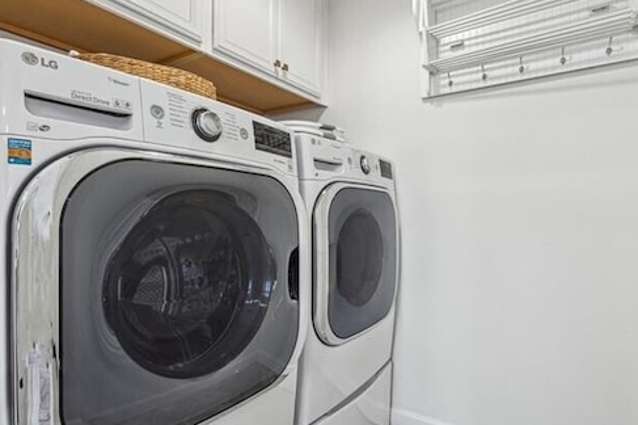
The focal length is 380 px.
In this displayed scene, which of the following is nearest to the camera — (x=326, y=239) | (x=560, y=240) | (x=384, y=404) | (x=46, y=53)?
(x=46, y=53)

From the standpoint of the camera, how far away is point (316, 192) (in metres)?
1.18

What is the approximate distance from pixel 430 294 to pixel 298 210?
95cm

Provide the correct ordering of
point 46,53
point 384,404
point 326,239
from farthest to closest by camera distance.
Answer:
1. point 384,404
2. point 326,239
3. point 46,53

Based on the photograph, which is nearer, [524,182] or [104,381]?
[104,381]

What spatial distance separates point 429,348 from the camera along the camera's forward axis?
1.70 metres

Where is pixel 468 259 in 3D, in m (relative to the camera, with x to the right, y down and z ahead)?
(0.66, 0.21, 1.62)

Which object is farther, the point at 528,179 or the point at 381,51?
the point at 381,51

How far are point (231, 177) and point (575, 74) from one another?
136 cm

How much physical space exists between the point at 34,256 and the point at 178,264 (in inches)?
10.3

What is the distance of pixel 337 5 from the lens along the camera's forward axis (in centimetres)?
209

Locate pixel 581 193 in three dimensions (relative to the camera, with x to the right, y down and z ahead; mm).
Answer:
(990, -70, 1370)

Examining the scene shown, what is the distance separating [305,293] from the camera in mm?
1083

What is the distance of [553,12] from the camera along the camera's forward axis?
144 cm

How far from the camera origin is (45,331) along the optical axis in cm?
59

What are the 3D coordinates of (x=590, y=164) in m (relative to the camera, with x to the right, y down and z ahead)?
(1.01, -0.18, 1.36)

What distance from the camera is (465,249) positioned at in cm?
162

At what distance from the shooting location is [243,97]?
2026 millimetres

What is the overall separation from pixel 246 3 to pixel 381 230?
1.07 m

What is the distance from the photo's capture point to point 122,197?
698 millimetres

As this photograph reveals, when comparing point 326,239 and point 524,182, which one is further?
point 524,182

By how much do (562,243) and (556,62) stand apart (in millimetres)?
696

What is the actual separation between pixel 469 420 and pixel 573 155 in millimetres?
1181
